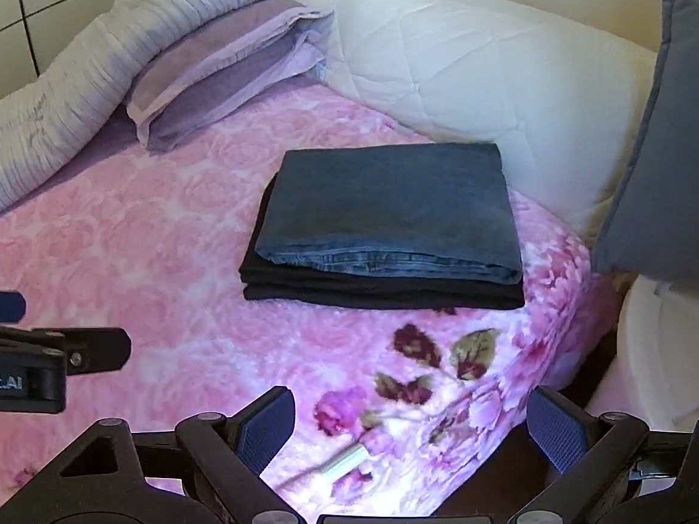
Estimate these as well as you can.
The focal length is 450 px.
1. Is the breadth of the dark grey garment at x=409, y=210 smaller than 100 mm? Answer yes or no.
No
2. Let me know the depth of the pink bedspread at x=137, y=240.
Somewhere near 497 mm.
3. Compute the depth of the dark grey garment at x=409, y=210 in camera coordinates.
Looks like 467 mm.
